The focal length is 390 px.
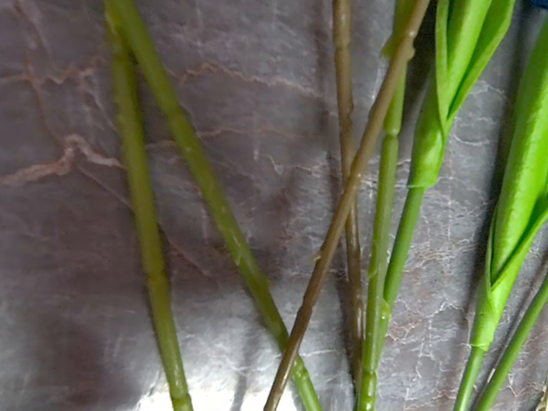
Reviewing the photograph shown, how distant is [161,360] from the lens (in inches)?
4.33

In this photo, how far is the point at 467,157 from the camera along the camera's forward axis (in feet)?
0.484

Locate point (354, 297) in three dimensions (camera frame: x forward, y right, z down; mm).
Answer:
(133, 28, 30)

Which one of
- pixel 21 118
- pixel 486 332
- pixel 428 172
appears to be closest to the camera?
pixel 21 118

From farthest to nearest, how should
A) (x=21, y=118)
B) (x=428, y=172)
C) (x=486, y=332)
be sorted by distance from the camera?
1. (x=486, y=332)
2. (x=428, y=172)
3. (x=21, y=118)

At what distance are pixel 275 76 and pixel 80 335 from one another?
0.275ft

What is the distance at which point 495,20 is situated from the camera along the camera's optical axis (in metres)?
0.122

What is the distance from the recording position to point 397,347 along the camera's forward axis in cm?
14.6

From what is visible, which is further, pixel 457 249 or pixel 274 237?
pixel 457 249

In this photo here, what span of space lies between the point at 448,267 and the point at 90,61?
0.134 m

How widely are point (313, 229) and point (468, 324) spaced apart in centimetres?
8.6

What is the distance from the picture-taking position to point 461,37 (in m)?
0.115

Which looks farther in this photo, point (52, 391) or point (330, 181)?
point (330, 181)

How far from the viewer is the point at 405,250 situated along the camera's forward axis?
126mm

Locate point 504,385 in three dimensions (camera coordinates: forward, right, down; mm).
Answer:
(173, 109, 79)

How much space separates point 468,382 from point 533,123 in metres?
0.096

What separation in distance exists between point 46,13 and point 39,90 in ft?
0.051

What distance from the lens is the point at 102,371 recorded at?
107mm

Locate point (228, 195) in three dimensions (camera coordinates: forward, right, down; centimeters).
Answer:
(11.5, -1.3, -0.2)

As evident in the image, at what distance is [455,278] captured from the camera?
0.153m

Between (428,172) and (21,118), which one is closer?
(21,118)

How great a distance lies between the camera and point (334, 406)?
0.452 ft

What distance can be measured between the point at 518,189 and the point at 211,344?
0.390 feet
